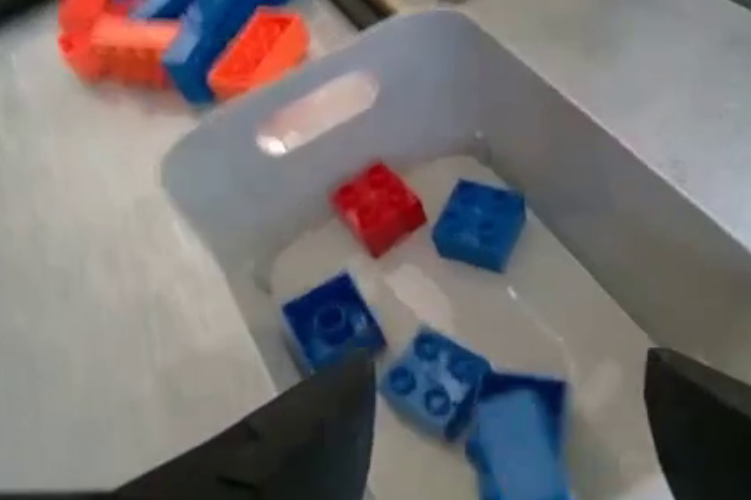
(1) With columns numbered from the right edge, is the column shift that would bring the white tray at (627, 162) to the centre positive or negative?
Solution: Positive
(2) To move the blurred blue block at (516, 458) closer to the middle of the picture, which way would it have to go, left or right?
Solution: Left
